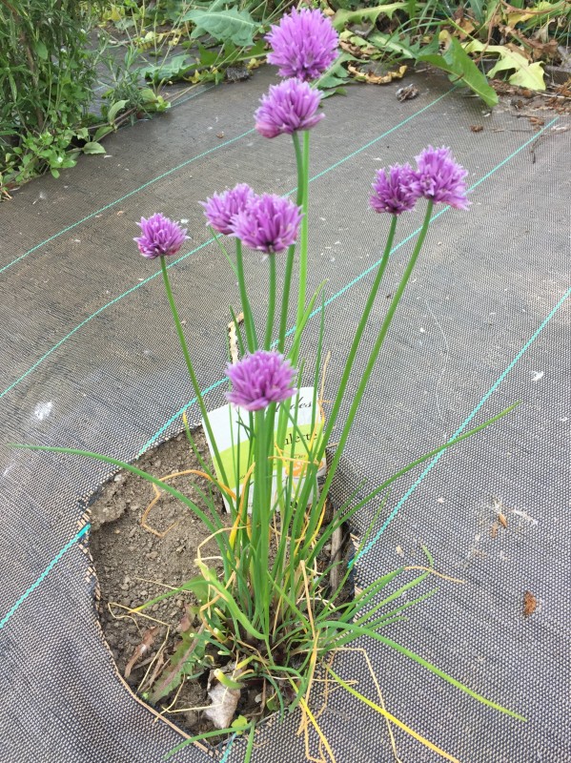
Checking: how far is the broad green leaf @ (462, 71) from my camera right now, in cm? 97.1 centimeters
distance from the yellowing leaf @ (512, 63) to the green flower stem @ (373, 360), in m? 0.743 meters
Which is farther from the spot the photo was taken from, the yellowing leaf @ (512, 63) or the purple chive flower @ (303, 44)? the yellowing leaf
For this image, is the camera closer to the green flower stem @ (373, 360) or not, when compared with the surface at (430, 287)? yes
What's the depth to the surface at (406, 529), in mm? 565 millimeters
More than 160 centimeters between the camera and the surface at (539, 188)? no
